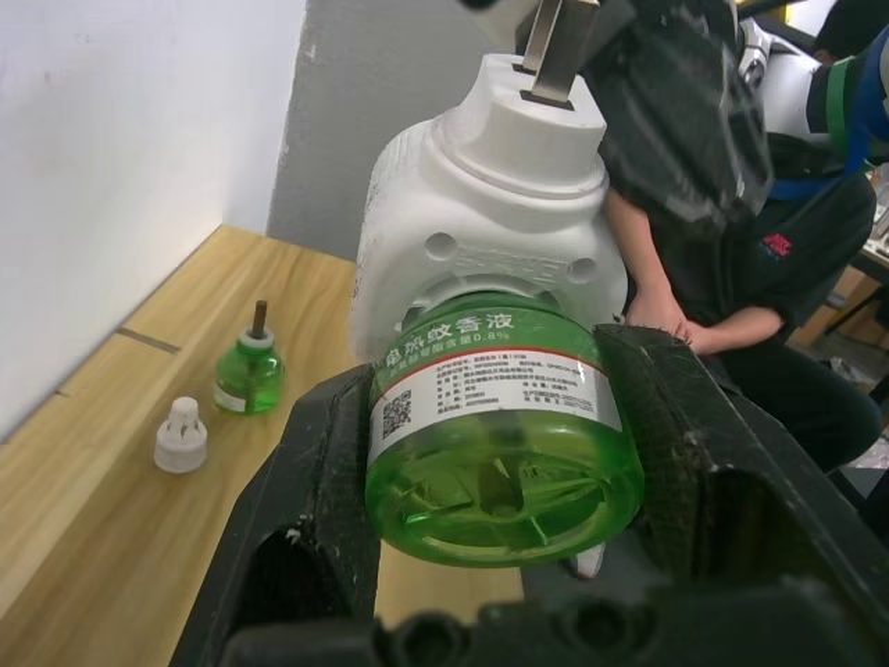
Side to side, the width of the green translucent liquid bottle is about 0.04 m.
The small white rounded plastic heater is at a depth of 0.09 m.
The distance from the camera to the green translucent liquid bottle is 0.07 m.
